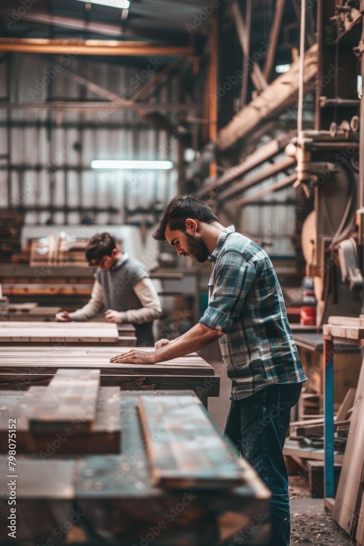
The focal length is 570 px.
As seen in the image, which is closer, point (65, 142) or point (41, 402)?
point (41, 402)

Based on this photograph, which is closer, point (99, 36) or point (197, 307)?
point (197, 307)

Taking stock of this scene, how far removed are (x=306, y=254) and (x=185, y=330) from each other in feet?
15.3

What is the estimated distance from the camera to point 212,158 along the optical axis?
9695 millimetres

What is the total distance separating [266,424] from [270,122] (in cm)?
620

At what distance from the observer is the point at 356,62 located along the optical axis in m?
4.94

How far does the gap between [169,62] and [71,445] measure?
533 inches

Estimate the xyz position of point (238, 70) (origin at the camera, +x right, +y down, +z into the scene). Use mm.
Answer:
(983, -3502, 9844)

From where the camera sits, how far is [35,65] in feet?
44.9

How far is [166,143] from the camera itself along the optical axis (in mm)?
13852

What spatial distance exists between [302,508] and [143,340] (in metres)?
1.81

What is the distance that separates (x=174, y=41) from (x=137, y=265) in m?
8.29

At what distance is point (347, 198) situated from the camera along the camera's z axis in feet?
15.8

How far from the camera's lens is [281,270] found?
10.9m

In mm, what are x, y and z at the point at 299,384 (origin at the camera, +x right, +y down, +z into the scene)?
(491, 467, 2381)

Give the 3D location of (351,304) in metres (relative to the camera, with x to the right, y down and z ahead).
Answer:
(1.38, 0.26, 4.64)

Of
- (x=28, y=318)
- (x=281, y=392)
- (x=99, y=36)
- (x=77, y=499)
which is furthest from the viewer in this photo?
(x=99, y=36)

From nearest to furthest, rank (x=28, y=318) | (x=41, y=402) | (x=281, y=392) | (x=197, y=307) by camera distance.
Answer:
(x=41, y=402)
(x=281, y=392)
(x=28, y=318)
(x=197, y=307)

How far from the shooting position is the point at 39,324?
3.76m

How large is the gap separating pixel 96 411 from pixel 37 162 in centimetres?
1334

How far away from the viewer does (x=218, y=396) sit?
226 centimetres

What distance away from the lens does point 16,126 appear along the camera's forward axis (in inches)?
546

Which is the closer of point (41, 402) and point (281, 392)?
point (41, 402)
